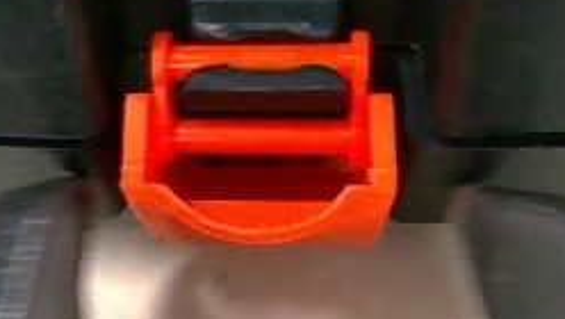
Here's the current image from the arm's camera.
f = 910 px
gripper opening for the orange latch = 1.1in
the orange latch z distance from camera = 3.6in
